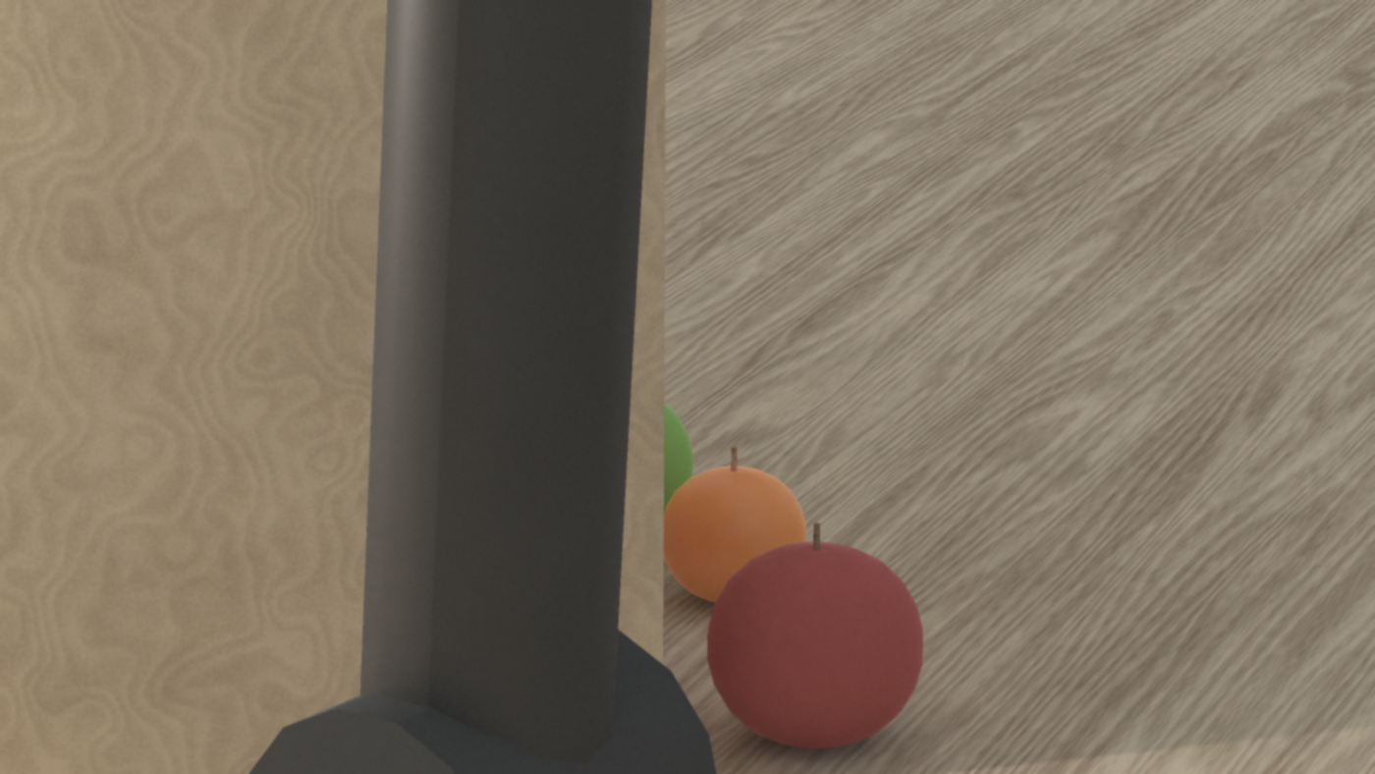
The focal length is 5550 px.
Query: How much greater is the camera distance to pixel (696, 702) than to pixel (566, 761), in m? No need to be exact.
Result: 0.5m farther.
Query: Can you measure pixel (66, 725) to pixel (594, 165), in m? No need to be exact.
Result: 0.5m or so.
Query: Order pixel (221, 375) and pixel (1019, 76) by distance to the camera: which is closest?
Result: Pixel (221, 375), I think.
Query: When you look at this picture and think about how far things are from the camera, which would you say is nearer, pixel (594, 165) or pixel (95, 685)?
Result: Pixel (594, 165) is in front.
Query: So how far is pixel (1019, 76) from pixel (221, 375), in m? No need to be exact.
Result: 1.3m or so.
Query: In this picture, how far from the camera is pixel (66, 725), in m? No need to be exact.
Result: That's 2.0m.
